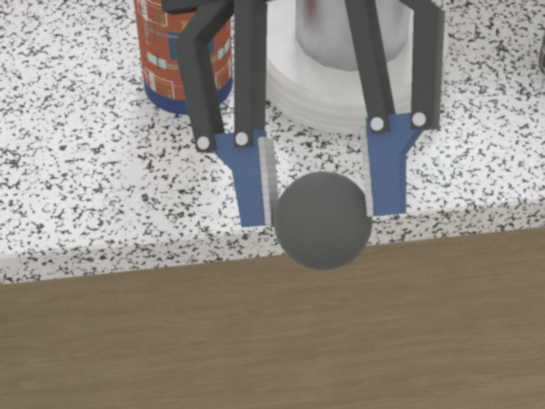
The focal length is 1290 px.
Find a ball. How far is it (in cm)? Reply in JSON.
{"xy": [323, 221], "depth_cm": 45.0}
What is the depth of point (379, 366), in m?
1.80
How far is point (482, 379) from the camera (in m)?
1.78
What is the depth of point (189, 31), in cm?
47.5
